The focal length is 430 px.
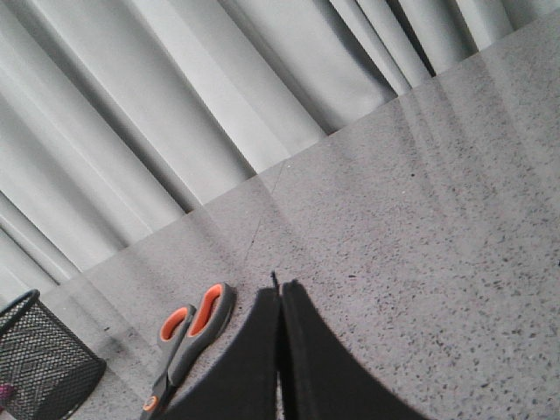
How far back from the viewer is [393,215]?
33.0 cm

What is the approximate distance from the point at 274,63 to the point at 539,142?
0.431 m

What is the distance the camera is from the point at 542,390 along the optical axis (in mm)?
160

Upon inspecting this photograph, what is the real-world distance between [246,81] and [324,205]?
0.286 metres

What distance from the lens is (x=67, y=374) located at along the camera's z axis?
38.3cm

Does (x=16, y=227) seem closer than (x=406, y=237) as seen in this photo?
No

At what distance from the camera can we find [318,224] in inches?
15.65

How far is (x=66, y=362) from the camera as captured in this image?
38.6 centimetres

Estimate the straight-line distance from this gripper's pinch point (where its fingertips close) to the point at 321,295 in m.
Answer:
0.184

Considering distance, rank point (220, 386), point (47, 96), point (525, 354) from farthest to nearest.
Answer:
point (47, 96) > point (525, 354) > point (220, 386)

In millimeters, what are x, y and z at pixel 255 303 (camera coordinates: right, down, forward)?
(-6, 24, 102)

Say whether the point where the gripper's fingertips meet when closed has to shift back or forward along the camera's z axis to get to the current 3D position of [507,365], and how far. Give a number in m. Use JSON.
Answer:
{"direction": "forward", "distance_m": 0.059}

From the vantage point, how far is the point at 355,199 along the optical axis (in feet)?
1.288

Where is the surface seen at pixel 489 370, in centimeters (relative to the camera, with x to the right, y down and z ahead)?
(8.6, 7.0, 18.0)

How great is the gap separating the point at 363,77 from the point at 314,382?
24.34 inches

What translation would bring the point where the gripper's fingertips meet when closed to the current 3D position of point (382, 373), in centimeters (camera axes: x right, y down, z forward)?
(4.8, 5.2, 9.4)

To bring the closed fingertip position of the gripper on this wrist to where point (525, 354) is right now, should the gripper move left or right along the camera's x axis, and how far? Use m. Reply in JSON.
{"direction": "right", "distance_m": 0.098}

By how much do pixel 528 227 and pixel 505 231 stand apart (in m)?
0.012

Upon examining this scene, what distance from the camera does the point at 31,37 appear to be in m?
0.675

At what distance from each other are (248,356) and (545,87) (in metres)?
0.380

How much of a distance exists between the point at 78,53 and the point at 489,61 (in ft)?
1.838

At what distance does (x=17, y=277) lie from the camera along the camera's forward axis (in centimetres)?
88.3

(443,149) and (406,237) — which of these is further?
(443,149)

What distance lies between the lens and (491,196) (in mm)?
278

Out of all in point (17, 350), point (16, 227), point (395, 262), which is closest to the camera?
point (395, 262)

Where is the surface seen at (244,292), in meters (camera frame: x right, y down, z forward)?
(-0.033, 0.079, 0.369)

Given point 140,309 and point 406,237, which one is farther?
point 140,309
